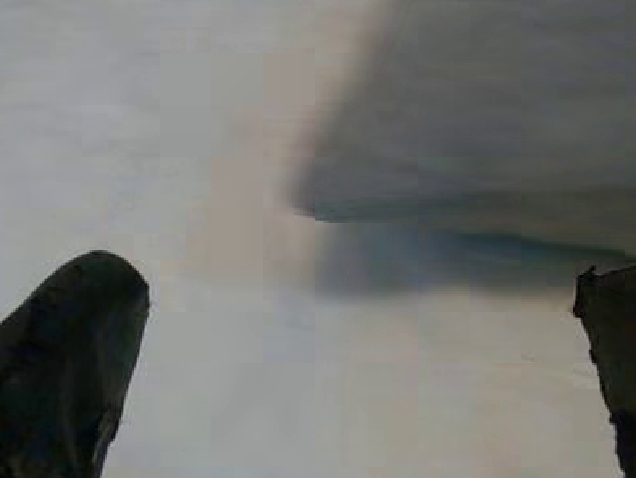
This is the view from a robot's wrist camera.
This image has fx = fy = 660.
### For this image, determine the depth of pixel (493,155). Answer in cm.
Around 17.6 centimeters.

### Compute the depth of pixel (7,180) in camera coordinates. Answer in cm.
Around 31.6 centimeters.

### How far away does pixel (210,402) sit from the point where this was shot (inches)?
Around 9.4 inches.

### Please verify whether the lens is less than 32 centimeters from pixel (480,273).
Yes.

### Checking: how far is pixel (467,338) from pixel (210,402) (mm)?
Around 98 millimeters.

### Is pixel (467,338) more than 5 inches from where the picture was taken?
Yes.

